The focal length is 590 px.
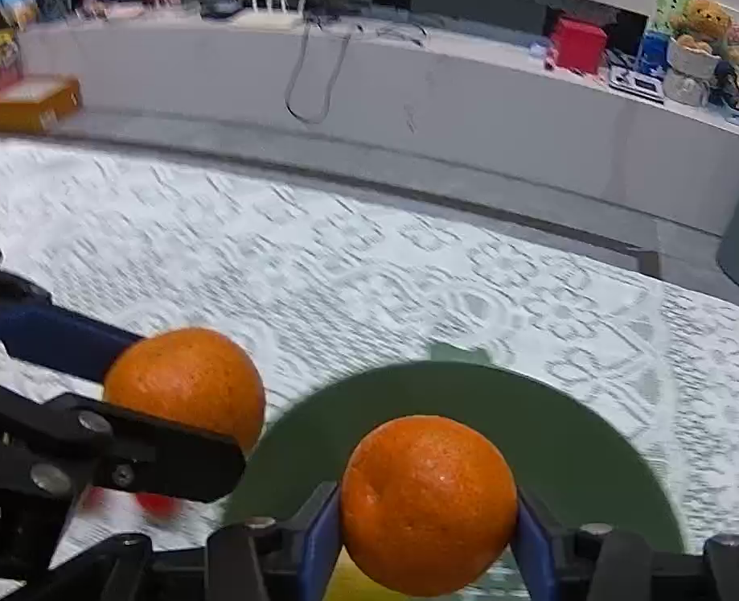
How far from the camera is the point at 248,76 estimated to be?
163.8 centimetres

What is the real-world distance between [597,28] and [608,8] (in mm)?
130

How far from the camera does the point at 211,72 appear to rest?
166.1 cm

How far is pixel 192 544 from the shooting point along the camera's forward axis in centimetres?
29.4

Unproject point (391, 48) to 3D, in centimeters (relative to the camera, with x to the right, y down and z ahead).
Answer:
(4.5, -65.6, 147.6)

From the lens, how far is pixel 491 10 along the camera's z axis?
1.62m

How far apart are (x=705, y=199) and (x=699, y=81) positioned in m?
0.33

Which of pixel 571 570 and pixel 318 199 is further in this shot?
pixel 318 199

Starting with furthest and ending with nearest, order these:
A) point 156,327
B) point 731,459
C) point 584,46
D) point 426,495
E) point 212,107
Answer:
point 212,107
point 584,46
point 156,327
point 731,459
point 426,495

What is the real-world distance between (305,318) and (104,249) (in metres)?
0.21

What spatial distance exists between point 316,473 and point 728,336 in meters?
0.39

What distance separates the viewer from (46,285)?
0.46m

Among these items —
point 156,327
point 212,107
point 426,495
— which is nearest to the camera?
point 426,495

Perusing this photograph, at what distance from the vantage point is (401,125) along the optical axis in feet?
5.21

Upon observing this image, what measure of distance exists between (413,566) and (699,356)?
0.41m

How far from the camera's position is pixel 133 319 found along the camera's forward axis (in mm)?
433

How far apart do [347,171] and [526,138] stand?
470 mm

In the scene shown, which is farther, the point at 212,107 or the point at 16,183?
the point at 212,107

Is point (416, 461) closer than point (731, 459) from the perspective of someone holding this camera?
Yes

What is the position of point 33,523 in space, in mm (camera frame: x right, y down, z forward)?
(-54, 33, 80)

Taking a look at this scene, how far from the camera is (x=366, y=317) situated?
0.45 m

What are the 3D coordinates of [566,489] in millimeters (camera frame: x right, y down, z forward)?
(99, 95, 283)

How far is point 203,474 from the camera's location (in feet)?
0.45
